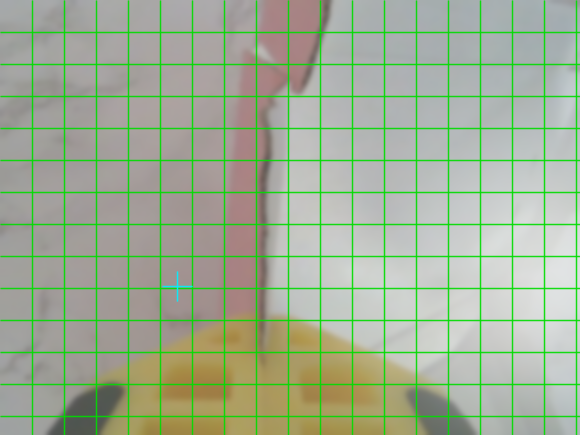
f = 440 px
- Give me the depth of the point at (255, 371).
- ~2.7 inches
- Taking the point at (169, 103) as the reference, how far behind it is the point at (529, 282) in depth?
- ~4.8 inches
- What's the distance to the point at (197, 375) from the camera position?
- ~2.8 inches
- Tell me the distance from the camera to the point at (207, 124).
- ~8.4 inches
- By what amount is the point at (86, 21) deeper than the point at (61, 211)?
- ~1.2 inches
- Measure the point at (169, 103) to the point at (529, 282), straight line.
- ~10.9 inches
